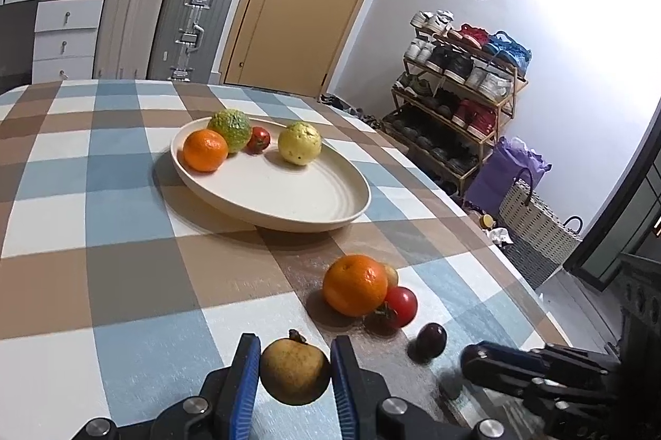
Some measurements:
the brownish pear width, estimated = 0.027 metres
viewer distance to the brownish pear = 0.109 metres
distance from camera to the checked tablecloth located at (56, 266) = 0.166 metres
